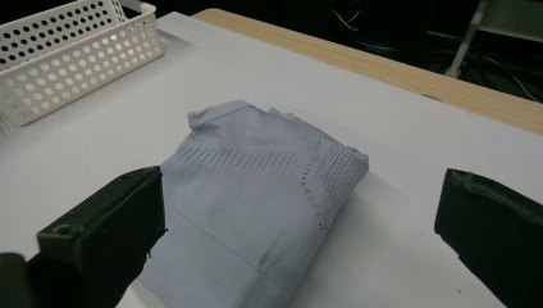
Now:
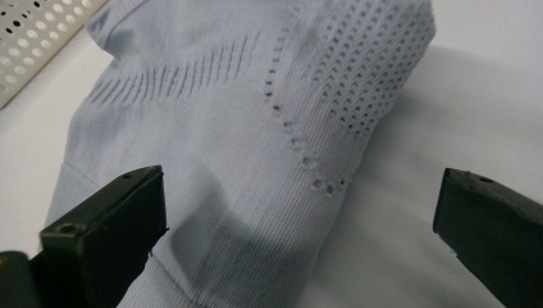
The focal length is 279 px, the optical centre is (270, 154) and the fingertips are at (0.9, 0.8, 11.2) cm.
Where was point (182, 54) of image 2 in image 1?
[248, 147]
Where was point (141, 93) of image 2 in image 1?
[215, 160]
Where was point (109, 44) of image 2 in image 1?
[199, 127]
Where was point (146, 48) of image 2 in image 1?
[227, 138]
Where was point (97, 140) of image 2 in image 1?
[176, 181]
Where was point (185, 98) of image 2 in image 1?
[246, 170]
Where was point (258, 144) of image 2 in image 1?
[295, 204]
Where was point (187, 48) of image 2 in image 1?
[252, 145]
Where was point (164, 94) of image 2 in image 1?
[233, 165]
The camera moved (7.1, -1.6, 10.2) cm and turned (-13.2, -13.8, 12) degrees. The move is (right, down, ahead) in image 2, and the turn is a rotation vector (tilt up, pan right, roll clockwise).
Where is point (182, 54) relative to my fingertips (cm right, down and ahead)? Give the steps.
In image 1: (248, 147)
Lens distortion: small
Corrected for the turn = (248, 147) rotated by (13.2, 13.8, -12) degrees = (308, 79)
Shift in x = 308 - 182 = 126 px
Pixels from centre = 308 - 270 = 38 px
Depth = (focal length * move right - pixels from centre * move ahead) / shift = (279 * 7.1 - 38 * 10.2) / 126 = (1980.9 - 387.6) / 126 = 1593.3 / 126 = 12.6 cm
Right of the camera = (x - centre x) * depth / focal length = (182 - 270) * 12.6 / 279 = -4.0 cm
Down from the camera = (y - centre y) * depth / focal length = (54 - 154) * 12.6 / 279 = -4.5 cm
From the fingertips = (right, down, depth) - fingertips = (-4.0, -4.5, 12.6) - (0.9, 0.8, 11.2) = (-4.9, -5.3, 1.4) cm
Would closing now pinch that exact spot? no
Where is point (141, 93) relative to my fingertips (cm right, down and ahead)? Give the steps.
In image 1: (215, 160)
Lens distortion: small
Corrected for the turn = (215, 160) rotated by (13.2, 13.8, -12) degrees = (278, 100)
Shift in x = 278 - 141 = 137 px
Pixels from centre = 278 - 270 = 8 px
Depth = (focal length * move right - pixels from centre * move ahead) / shift = (279 * 7.1 - 8 * 10.2) / 137 = (1980.9 - 81.6) / 137 = 1899.3 / 137 = 13.9 cm
Right of the camera = (x - centre x) * depth / focal length = (141 - 270) * 13.9 / 279 = -6.4 cm
Down from the camera = (y - centre y) * depth / focal length = (93 - 154) * 13.9 / 279 = -3.0 cm
From the fingertips = (right, down, depth) - fingertips = (-6.4, -3.0, 13.9) - (0.9, 0.8, 11.2) = (-7.3, -3.8, 2.7) cm
Would closing now pinch that exact spot? no
